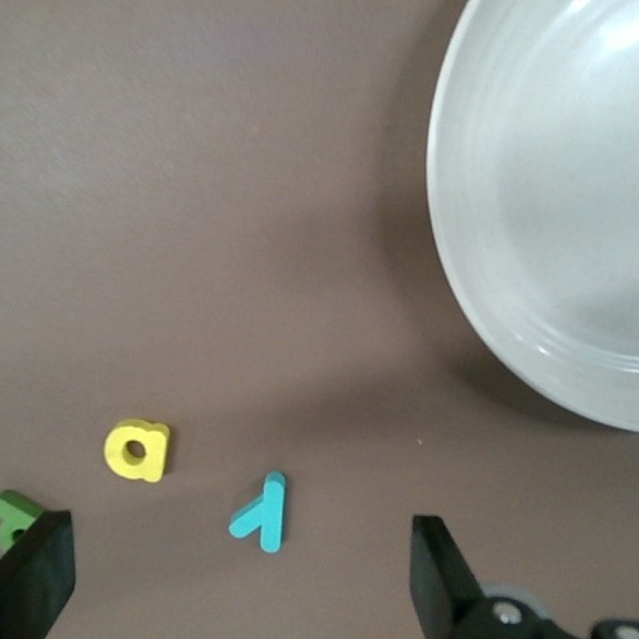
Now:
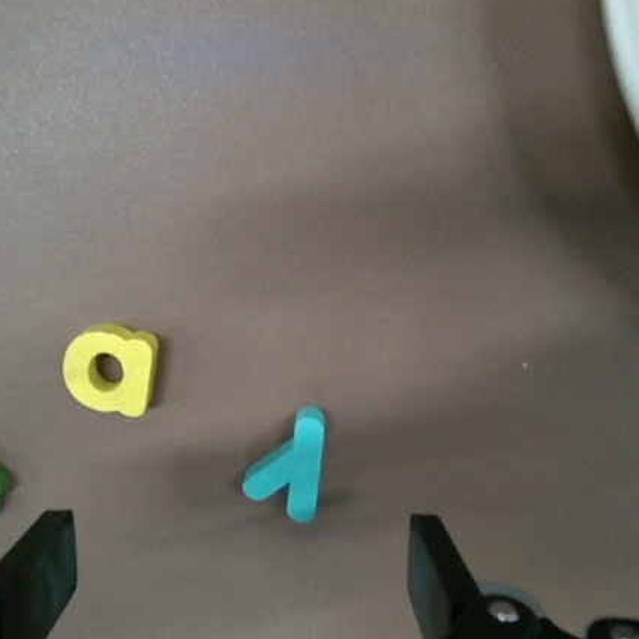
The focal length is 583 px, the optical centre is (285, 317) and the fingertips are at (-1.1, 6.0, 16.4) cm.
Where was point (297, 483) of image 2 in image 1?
[267, 525]
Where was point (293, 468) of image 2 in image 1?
[263, 515]
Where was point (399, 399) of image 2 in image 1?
[335, 465]
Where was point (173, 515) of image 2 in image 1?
[179, 550]
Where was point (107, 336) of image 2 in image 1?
[134, 429]
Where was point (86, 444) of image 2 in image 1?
[118, 501]
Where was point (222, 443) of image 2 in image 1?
[215, 499]
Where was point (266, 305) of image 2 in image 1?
[243, 404]
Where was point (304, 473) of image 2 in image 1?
[271, 517]
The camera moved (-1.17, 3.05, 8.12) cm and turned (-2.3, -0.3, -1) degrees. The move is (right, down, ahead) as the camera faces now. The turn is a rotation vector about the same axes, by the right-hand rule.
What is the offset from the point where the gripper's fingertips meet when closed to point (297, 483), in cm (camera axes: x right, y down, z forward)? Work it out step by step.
In image 1: (267, 525)
Lens distortion: small
Without the rotation = (267, 525) rotated by (2.3, 0.3, 1) degrees = (267, 499)
Shift in x = 267 − 297 = -30 px
Pixels from centre = 267 − 285 = -18 px
Depth = (focal length × move right − pixels from centre × move ahead) / shift = (583 × (-1.17) − (-18) × 8.12) / (-30) = (-682.11 − (-146.16)) / (-30) = -535.95 / (-30) = 17.9 cm
Right of the camera = (x − centre x) × depth / focal length = (297 − 285) × 17.9 / 583 = 0.4 cm
Down from the camera = (y − centre y) × depth / focal length = (483 − 317) × 17.9 / 583 = 5.1 cm
Offset = (right, down, depth) − fingertips = (0.4, 5.1, 17.9) − (-1.1, 6.0, 16.4) = (1.5, -0.9, 1.5) cm
Between the fingers? no
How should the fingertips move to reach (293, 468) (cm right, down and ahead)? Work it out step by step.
In image 1: (263, 515)
Lens distortion: small
Without the rotation = (263, 515) rotated by (2.3, 0.3, 1) degrees = (263, 489)
Shift in x = 263 − 293 = -30 px
Pixels from centre = 263 − 285 = -22 px
Depth = (focal length × move right − pixels from centre × move ahead) / shift = (583 × (-1.17) − (-22) × 8.12) / (-30) = (-682.11 − (-178.64)) / (-30) = -503.47 / (-30) = 16.8 cm
Right of the camera = (x − centre x) × depth / focal length = (293 − 285) × 16.8 / 583 = 0.2 cm
Down from the camera = (y − centre y) × depth / focal length = (468 − 317) × 16.8 / 583 = 4.4 cm
Offset = (right, down, depth) − fingertips = (0.2, 4.4, 16.8) − (-1.1, 6.0, 16.4) = (1.3, -1.6, 0.4) cm
Between the fingers? maybe
